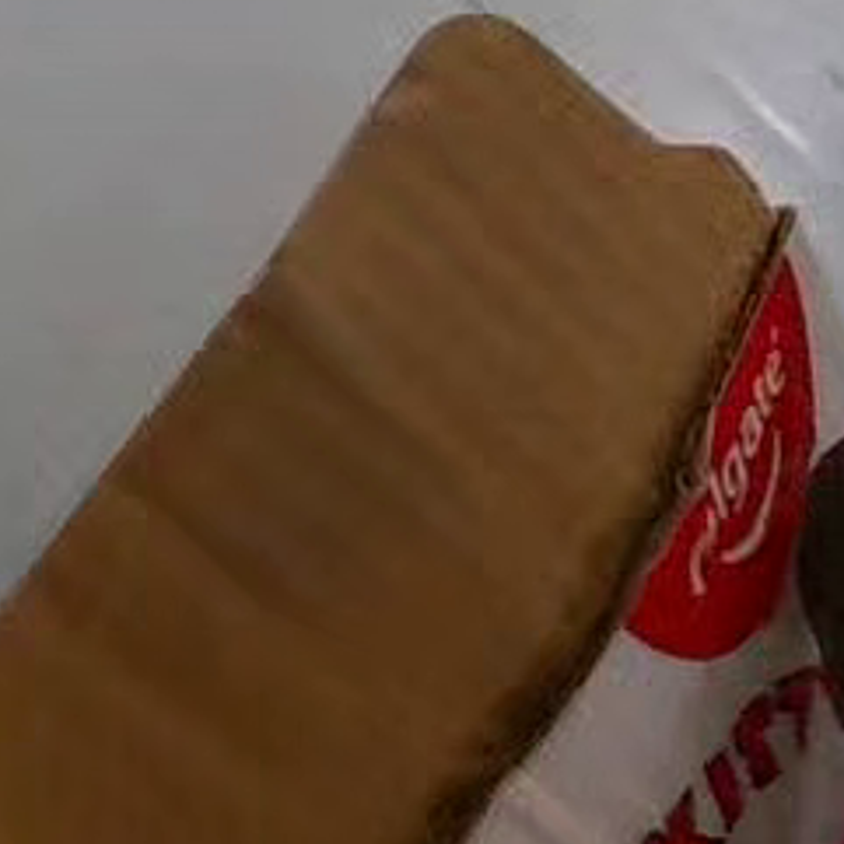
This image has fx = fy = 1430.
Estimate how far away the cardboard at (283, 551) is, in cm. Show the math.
Physical size ≈ 3.6 cm
Edges: (119, 452), (550, 714)
Size in the image = √((550 - 119)² + (714 - 452)²) = 504 px
Distance from the camera = focal length × physical size / size in the image = 1430 × 3.6 / 504 = 10.2 cm
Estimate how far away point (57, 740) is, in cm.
8.9
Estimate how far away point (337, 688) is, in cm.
9.5
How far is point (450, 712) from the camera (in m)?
0.096
